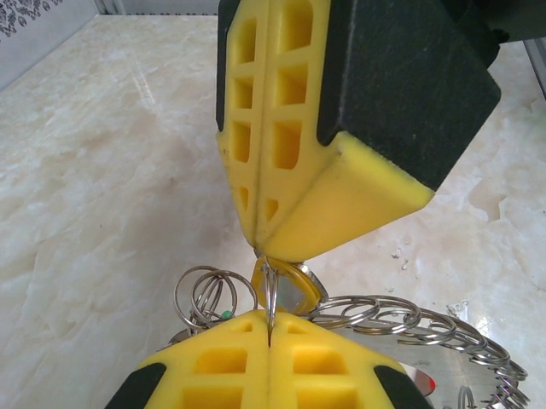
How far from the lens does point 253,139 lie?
0.08 metres

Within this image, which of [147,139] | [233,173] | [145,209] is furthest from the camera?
[147,139]

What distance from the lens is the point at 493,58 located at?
3.35 inches

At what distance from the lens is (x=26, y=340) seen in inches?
9.72

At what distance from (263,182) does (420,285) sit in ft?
0.69

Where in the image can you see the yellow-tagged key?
(288, 285)

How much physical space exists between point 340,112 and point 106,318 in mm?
257

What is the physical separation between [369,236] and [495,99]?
200mm

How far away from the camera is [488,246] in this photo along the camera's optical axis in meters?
0.26

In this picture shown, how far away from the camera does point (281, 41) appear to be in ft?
0.23

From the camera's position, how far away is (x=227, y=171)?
0.09 meters

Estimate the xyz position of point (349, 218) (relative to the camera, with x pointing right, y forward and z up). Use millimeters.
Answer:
(18, 74, -2)

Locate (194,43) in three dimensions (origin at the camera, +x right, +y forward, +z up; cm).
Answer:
(-11.3, 52.0, 25.5)

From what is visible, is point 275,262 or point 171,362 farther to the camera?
point 275,262

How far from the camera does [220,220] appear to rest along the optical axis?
299 mm

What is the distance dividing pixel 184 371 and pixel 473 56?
0.09 m

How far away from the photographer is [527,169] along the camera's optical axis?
0.30 meters

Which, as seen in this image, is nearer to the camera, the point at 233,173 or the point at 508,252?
the point at 233,173
